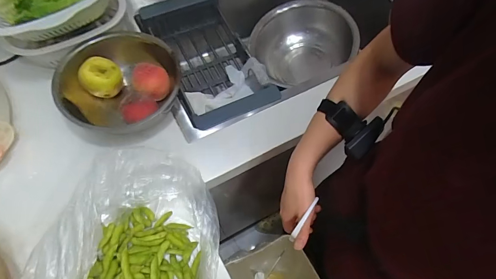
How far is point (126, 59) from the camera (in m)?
0.560
